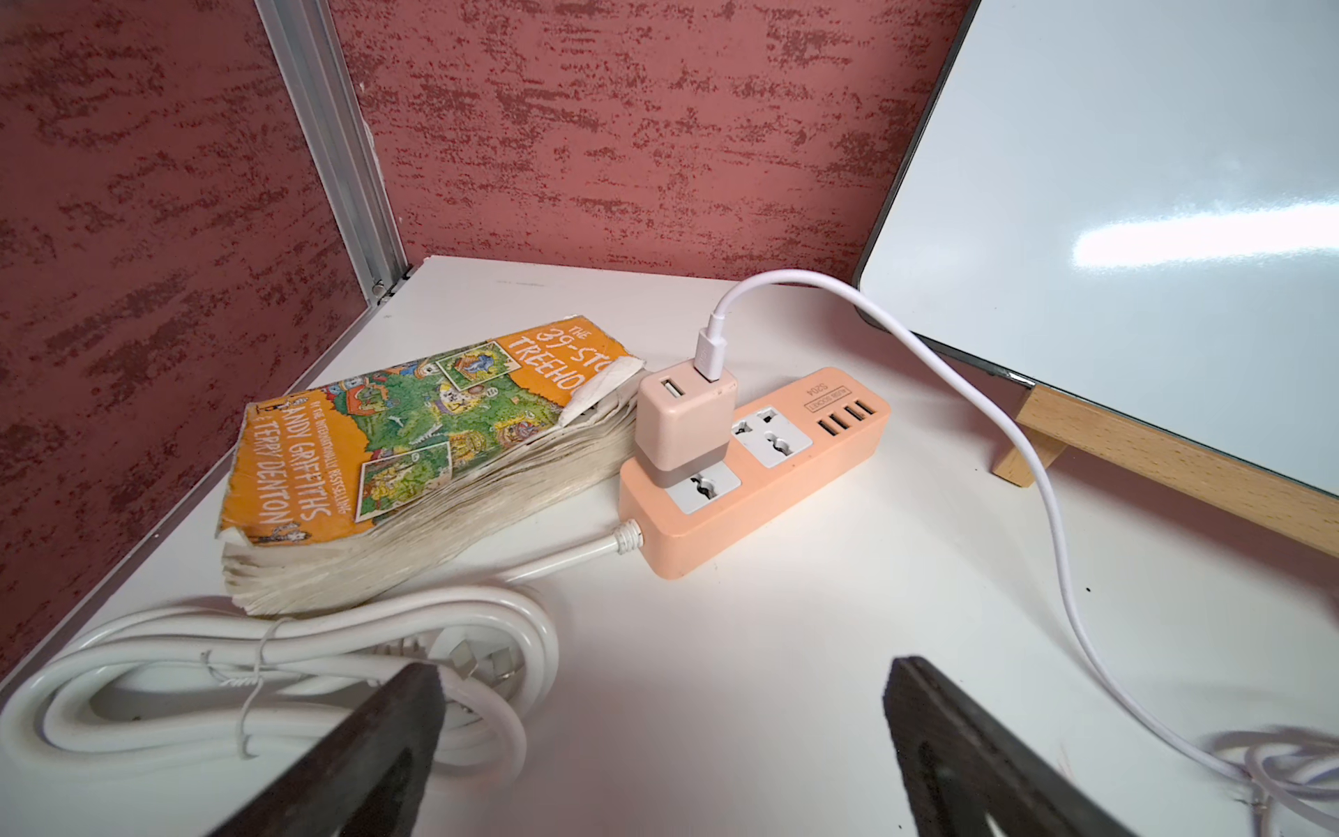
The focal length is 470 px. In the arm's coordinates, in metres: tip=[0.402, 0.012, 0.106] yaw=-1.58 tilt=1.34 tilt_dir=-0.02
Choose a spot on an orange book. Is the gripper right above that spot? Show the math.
Orange book: at (406, 427)
Spot straight below the gripper: (645, 812)
Error right in the image ~ -0.128 m
Error up in the image ~ 0.140 m
Image right, in the arm's axes = (cos(yaw), sin(yaw)) = (cos(-1.58), sin(-1.58)) = (-0.009, -1.000)
Image up, in the arm's axes = (-sin(yaw), cos(yaw)) = (1.000, -0.009)
Move = error right * image right + error up * image up = -0.128 * (-0.009, -1.000) + 0.140 * (1.000, -0.009) = (0.141, 0.127) m
New position = tip + move = (0.402, 0.012) + (0.141, 0.127) = (0.543, 0.139) m
Length of the move = sqrt(0.141**2 + 0.127**2) = 0.190 m
Lined up (within 0.02 m)? 0.190 >= 0.02, so no
